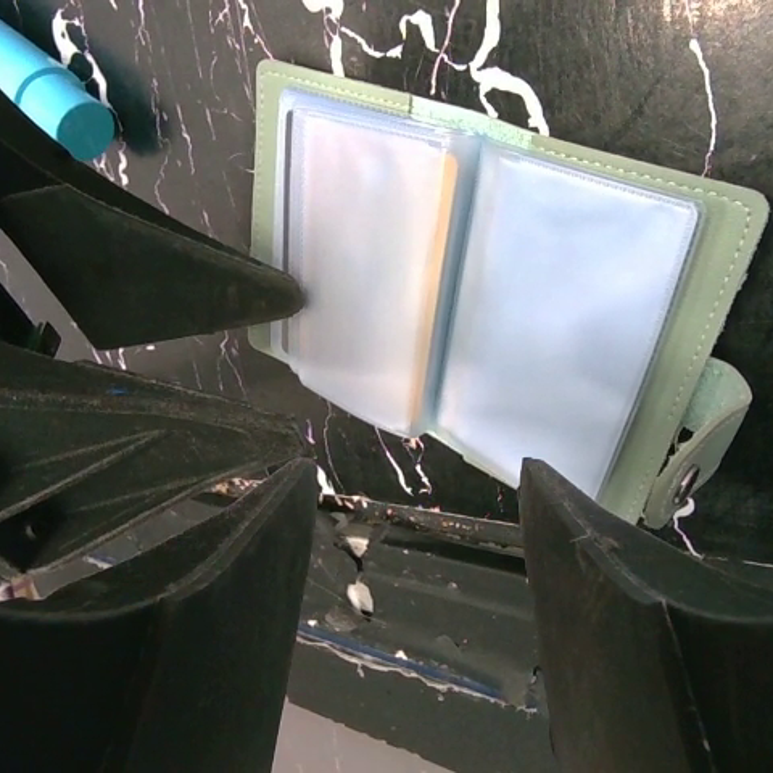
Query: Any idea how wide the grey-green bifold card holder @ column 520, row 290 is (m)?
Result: I'd say 0.099m.
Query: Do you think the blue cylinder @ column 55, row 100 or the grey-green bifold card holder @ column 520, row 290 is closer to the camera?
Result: The grey-green bifold card holder sits closer.
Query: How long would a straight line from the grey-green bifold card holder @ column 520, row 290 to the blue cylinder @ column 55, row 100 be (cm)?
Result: Around 19.0cm, point to point.
